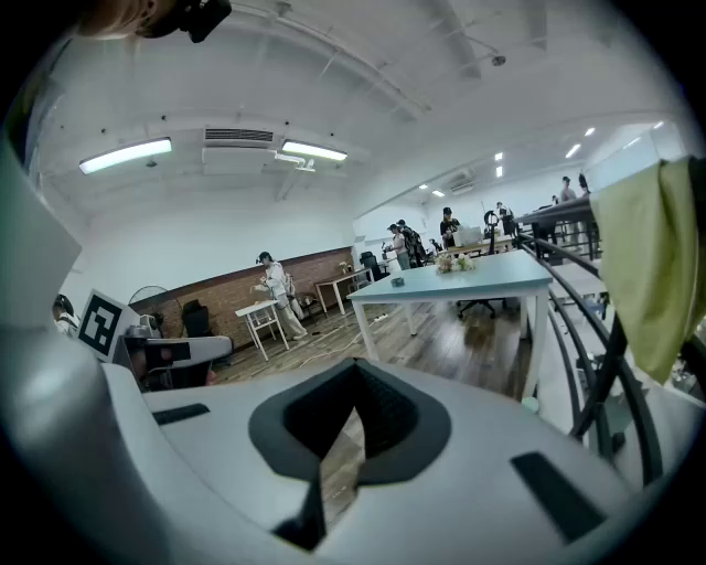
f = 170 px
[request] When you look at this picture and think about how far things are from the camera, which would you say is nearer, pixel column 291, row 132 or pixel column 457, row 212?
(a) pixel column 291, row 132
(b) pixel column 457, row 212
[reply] (a)
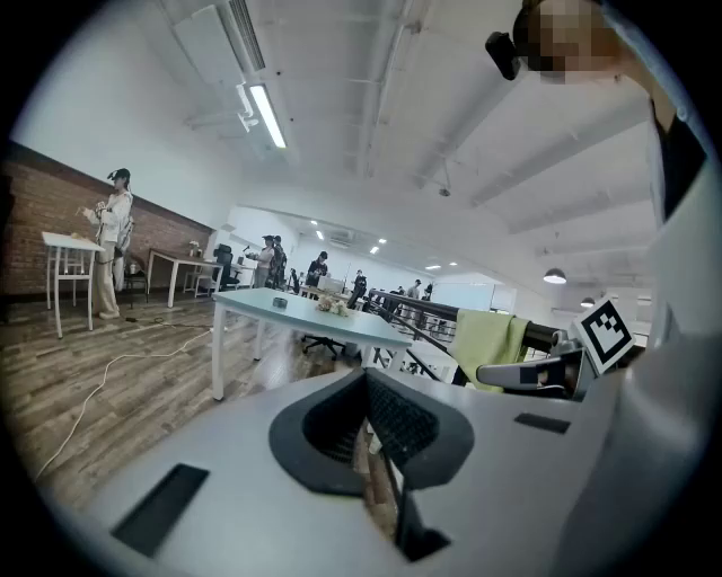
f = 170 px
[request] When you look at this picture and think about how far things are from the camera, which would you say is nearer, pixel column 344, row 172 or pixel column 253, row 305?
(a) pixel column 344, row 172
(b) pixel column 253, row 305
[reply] (b)
